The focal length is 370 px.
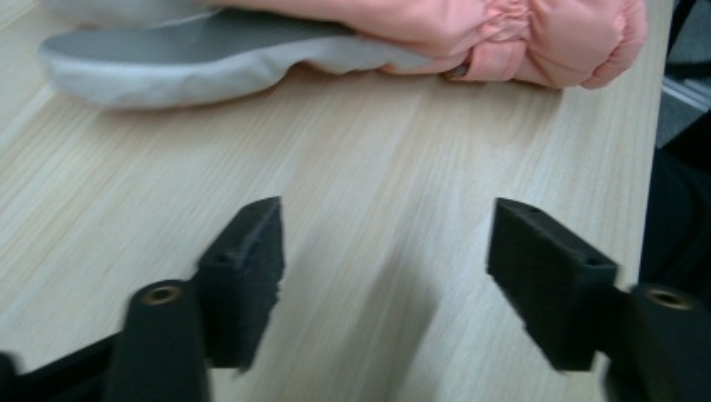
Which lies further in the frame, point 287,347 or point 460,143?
point 460,143

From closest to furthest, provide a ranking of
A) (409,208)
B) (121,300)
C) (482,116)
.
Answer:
(121,300) → (409,208) → (482,116)

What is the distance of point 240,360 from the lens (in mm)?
69

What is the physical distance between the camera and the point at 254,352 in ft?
0.240

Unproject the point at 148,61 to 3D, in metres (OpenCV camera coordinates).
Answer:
(-0.065, -0.044, 0.114)

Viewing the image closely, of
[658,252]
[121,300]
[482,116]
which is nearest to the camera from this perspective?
[121,300]

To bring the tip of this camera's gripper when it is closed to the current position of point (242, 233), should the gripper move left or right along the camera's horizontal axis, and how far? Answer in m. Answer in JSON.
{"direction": "left", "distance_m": 0.033}

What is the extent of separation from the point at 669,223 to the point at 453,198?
0.792 feet

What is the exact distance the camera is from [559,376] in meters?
0.123

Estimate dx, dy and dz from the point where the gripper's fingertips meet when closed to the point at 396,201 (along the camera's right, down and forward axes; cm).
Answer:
(0.6, -0.7, 2.2)

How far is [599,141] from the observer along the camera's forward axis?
0.161m

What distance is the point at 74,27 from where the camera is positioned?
0.461 ft

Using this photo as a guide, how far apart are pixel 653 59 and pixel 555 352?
19.1 centimetres

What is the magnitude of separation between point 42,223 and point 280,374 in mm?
89

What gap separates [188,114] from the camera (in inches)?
5.31

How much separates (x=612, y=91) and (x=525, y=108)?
0.169 feet

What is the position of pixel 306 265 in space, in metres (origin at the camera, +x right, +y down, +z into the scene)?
(-0.017, 0.022, 0.122)

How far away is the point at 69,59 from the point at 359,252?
4.17 inches

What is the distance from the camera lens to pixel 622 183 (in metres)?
0.156

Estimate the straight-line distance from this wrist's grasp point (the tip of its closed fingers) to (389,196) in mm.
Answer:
24

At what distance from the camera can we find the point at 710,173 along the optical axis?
322 millimetres

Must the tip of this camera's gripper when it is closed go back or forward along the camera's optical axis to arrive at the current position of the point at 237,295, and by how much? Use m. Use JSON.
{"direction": "back", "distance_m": 0.047}

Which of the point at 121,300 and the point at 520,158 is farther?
the point at 520,158

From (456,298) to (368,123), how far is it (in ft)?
0.244

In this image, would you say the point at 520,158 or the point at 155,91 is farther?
the point at 520,158

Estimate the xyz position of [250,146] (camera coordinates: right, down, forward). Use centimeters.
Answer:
(-3.9, -2.0, 13.4)

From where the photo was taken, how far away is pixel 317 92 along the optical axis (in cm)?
14.7
